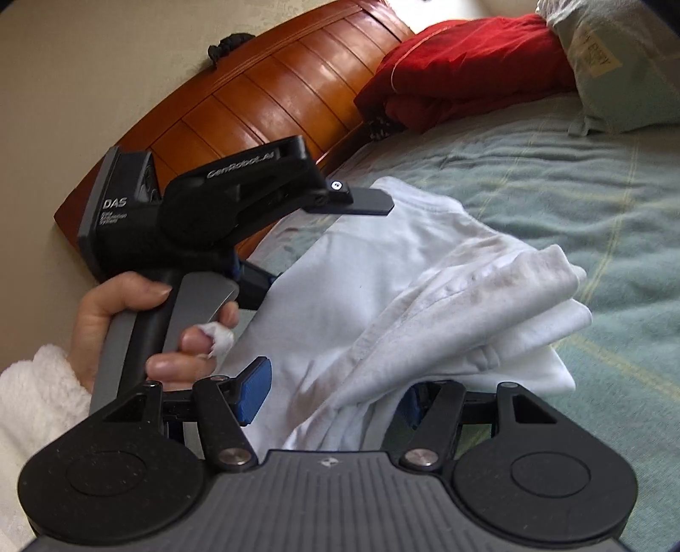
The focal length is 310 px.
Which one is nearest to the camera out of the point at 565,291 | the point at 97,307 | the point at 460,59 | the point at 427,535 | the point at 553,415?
the point at 427,535

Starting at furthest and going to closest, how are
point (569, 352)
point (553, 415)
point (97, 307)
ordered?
point (569, 352), point (97, 307), point (553, 415)

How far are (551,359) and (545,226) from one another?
6.99 inches

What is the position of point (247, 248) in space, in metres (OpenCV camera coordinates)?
(-0.230, -0.122, 0.869)

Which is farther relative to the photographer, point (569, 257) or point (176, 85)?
point (176, 85)

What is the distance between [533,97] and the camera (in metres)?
0.401

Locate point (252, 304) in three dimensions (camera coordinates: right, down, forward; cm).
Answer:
(-5.9, 1.0, 24.0)

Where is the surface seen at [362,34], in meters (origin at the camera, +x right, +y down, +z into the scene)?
(0.127, -0.994, 0.915)

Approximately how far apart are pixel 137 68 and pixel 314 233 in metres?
0.873

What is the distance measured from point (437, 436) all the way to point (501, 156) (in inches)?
16.69

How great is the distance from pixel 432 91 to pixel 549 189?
46.5 cm

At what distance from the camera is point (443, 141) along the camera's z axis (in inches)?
21.33

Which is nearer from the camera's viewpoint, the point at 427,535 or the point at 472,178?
the point at 427,535

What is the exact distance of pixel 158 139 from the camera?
0.761 metres

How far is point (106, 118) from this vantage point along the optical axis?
27.74 inches

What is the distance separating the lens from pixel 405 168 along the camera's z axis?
57.1 cm

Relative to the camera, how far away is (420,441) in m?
0.063

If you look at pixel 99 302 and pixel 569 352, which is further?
pixel 569 352

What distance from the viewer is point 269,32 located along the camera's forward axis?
0.822m

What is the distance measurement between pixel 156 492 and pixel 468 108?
728 millimetres

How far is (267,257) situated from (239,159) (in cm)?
61.5

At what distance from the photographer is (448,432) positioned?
66mm

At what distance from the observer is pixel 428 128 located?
66.7 cm
